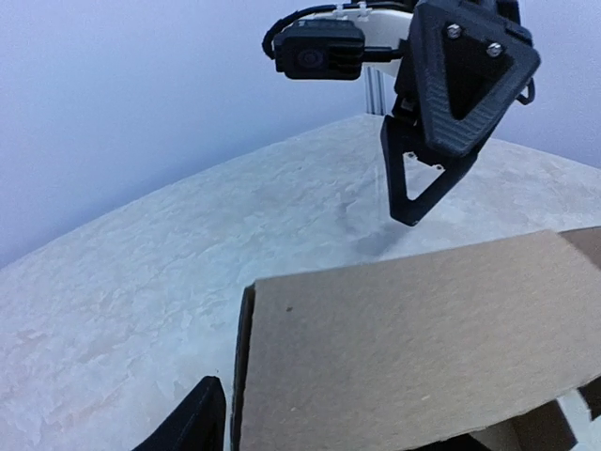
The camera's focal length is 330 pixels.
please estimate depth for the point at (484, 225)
Approximately 10.7 inches.
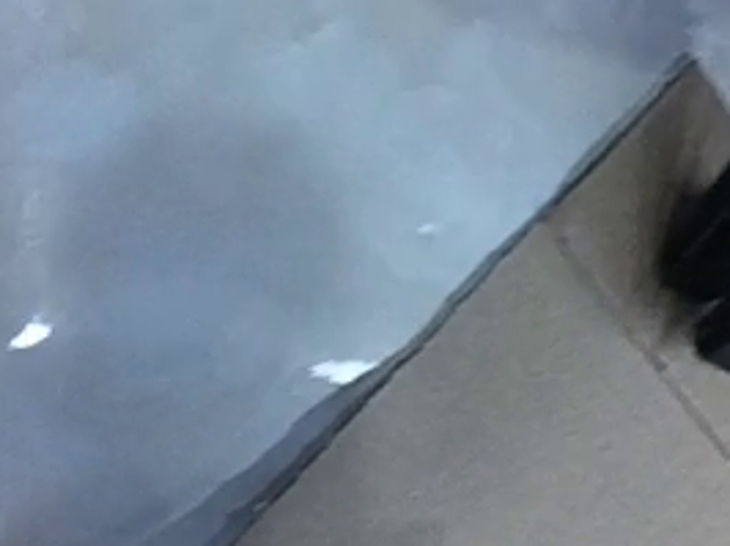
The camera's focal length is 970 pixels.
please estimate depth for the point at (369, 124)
Approximately 5.3 inches.
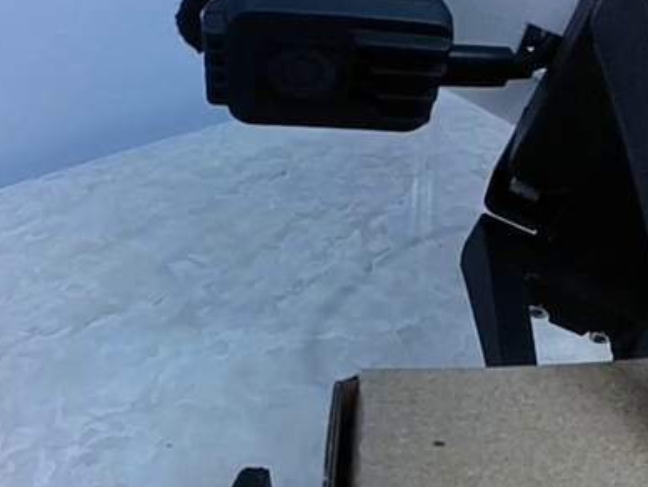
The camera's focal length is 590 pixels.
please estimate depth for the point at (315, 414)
Approximately 8.4 inches.
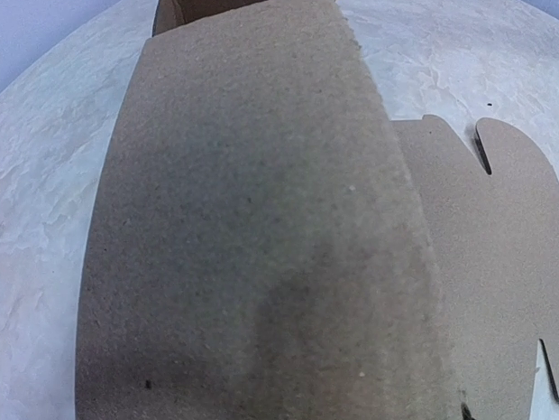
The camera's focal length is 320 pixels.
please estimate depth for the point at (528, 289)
Approximately 5.0 inches.
